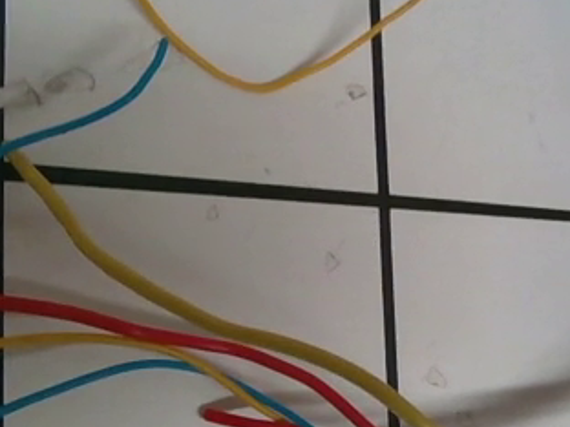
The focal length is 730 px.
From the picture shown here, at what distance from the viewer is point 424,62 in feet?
0.709

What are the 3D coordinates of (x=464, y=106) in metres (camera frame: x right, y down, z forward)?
(0.056, -0.033, 0.222)

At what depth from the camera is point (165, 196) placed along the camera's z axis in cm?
16.8

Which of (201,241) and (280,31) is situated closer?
(201,241)

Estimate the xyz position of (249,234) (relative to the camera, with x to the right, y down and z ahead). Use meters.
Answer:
(-0.008, 0.005, 0.178)

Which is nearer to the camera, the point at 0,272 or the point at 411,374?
the point at 0,272

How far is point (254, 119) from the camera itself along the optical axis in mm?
183

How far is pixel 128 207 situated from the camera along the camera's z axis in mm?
164

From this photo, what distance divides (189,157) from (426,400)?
0.093m

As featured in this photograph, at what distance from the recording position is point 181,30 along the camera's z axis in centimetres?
17.7

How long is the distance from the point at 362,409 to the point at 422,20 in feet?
0.380

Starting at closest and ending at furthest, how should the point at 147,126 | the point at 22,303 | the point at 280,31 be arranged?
the point at 22,303 → the point at 147,126 → the point at 280,31

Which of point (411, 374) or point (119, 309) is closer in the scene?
point (119, 309)

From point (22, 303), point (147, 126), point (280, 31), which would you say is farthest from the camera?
point (280, 31)

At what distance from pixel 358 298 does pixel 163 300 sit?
0.181 feet

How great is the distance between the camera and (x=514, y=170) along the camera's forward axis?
0.753 ft

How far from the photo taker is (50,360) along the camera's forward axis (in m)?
0.150

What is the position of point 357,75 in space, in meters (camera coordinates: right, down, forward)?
(0.020, -0.038, 0.202)

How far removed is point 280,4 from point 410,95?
0.047 m

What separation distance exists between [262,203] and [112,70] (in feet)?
0.152

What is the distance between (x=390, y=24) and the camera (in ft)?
0.692

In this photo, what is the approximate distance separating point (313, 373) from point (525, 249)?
0.292 feet

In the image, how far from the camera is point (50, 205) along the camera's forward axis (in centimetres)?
15.5
